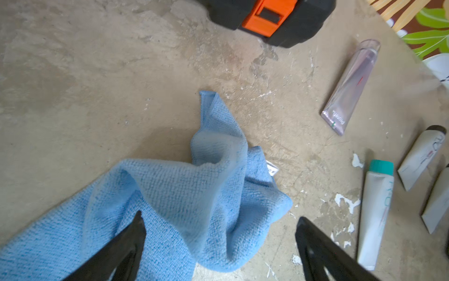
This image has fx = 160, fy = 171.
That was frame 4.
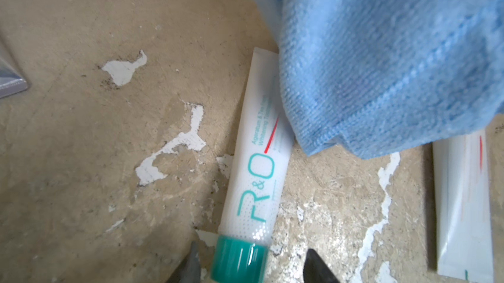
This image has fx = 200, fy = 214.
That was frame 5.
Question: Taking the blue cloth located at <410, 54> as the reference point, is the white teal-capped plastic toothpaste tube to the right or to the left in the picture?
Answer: Left.

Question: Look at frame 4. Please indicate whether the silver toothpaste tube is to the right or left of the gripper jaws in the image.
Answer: Right.

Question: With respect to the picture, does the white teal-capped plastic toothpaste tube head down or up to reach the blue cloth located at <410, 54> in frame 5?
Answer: Up.

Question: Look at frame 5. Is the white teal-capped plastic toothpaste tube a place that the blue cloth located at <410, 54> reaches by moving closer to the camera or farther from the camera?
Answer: Farther.

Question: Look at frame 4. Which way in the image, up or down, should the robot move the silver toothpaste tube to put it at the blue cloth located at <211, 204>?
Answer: Down.

